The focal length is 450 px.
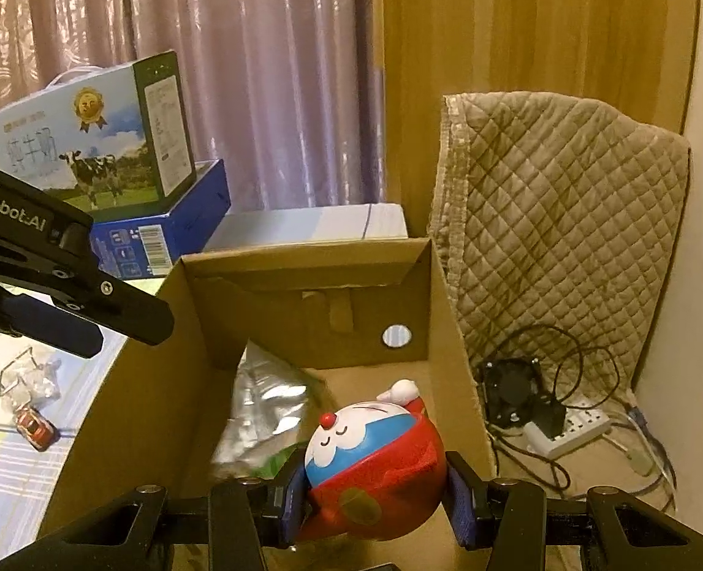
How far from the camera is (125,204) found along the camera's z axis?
54.7 centimetres

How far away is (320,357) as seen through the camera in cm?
42.2

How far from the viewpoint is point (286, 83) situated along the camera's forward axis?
140.8 cm

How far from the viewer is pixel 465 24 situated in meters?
0.575

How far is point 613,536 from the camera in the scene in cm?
6.0

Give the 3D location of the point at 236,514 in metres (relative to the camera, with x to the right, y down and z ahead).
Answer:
(-0.022, 0.042, 0.075)

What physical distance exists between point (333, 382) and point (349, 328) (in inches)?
2.13

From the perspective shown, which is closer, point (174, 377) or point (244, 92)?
point (174, 377)

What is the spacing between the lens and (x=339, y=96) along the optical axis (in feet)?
4.547

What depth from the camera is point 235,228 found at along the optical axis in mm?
705

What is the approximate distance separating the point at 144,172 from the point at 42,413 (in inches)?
12.11

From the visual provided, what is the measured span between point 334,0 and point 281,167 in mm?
614

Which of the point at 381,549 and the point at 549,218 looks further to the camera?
the point at 549,218

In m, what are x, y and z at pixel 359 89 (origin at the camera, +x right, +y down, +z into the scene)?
(0.019, -0.629, 1.377)

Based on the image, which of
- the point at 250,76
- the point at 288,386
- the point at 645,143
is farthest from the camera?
the point at 250,76

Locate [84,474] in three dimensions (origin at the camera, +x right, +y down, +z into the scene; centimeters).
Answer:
(-14.9, 9.8, 20.7)

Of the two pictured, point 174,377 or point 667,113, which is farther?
point 667,113

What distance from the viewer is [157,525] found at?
7.0 cm

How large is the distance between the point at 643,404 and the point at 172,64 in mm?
976

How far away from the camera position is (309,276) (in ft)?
1.228

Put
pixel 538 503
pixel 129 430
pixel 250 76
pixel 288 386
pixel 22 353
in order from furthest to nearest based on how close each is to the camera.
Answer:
pixel 250 76 → pixel 22 353 → pixel 288 386 → pixel 129 430 → pixel 538 503

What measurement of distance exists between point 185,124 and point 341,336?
40.9 cm

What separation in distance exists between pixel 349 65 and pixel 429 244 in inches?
46.18
